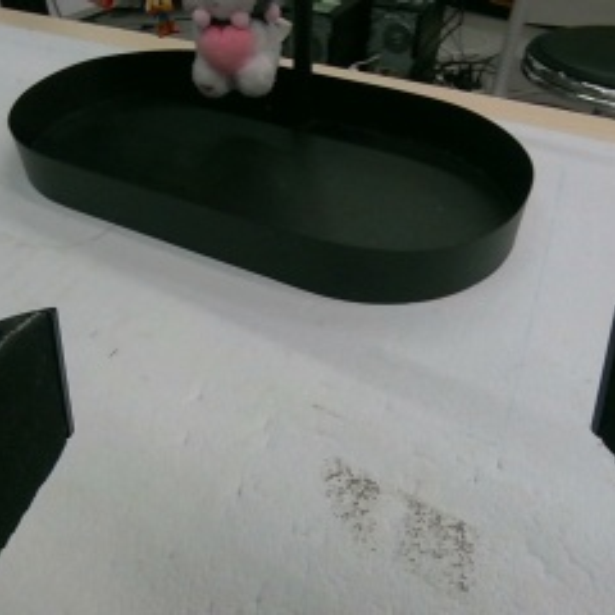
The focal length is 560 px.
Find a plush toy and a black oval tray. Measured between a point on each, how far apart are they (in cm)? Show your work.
Plush toy: pixel (239, 42), depth ≈ 29.6 cm
Black oval tray: pixel (342, 185), depth ≈ 30.8 cm
Gap across the image ≈ 9.3 cm
Depth gap = 30.8 - 29.6 = 1.2 cm
Distance = sqrt(gap across the image^2 + depth gap^2) = sqrt(9.3^2 + 1.2^2) = 9.4 cm
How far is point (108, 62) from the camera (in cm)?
37.2
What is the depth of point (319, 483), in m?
0.18
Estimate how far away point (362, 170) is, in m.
0.32
